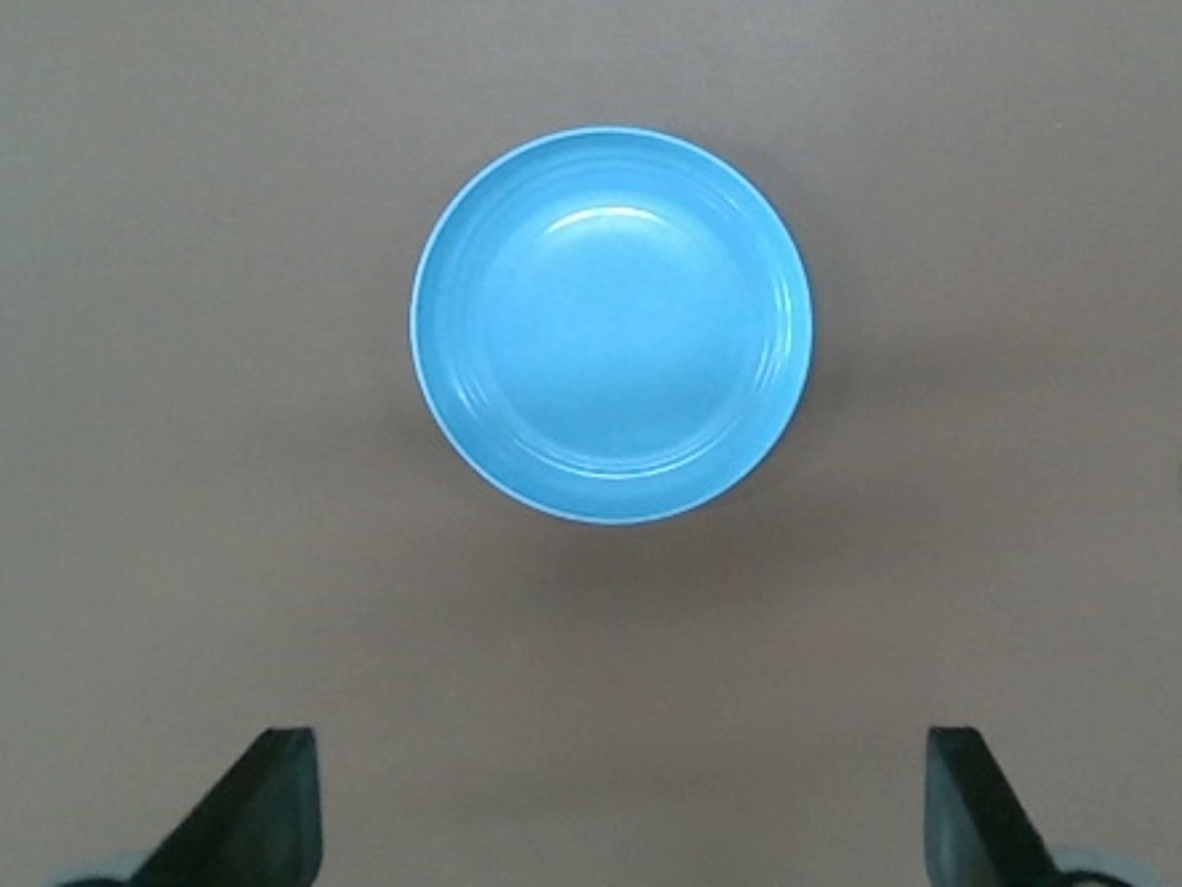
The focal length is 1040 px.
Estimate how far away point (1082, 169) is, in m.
0.520
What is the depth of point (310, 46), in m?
0.503
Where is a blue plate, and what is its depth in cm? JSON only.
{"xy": [613, 302], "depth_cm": 52.4}
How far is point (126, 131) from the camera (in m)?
0.509
